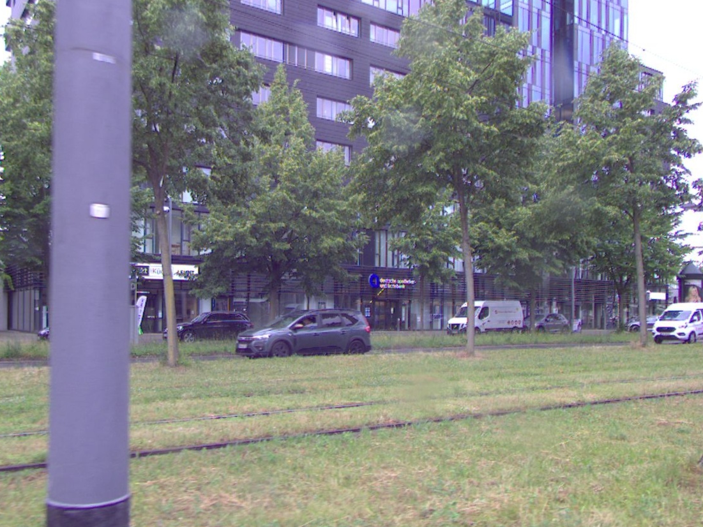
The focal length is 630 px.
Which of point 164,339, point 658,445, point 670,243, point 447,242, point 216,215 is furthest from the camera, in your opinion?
point 670,243

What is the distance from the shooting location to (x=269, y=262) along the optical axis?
2959cm

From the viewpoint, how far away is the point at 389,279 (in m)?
51.9

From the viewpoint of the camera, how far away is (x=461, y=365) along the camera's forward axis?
15907 mm

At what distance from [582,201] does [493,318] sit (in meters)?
18.0

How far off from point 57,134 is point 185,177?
11.9m

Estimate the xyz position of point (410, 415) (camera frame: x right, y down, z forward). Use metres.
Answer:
(0.75, 1.91, 8.33)

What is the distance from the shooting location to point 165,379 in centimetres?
1180

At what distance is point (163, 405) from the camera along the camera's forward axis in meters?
8.24

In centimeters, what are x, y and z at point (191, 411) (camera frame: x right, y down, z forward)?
(-213, 190, 811)

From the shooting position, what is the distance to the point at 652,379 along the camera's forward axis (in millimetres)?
13049

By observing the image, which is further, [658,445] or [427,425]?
[427,425]

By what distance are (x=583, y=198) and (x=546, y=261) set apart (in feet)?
45.6

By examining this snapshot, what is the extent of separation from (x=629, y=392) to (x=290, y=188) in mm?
20799

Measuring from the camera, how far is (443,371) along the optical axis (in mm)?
14007

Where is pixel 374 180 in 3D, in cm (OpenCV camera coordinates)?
(64, -247, 2007)

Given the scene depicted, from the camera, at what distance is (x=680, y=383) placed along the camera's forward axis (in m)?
12.4

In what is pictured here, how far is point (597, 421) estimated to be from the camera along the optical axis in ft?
27.3

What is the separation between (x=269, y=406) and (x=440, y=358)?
32.3 feet

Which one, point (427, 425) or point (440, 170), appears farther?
point (440, 170)

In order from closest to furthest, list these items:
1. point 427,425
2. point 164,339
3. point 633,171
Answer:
point 427,425 < point 164,339 < point 633,171

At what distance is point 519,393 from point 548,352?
440 inches

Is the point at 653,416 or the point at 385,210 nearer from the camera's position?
the point at 653,416
